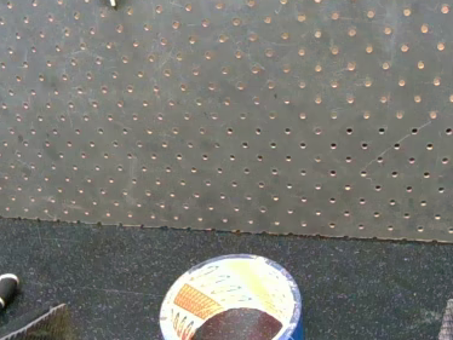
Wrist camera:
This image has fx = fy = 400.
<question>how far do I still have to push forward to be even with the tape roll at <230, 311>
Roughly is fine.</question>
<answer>0.15 m</answer>
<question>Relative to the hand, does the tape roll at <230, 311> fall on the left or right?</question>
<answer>left</answer>
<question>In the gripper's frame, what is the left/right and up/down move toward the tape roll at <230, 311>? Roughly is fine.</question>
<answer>0.02 m left; 0.16 m down</answer>
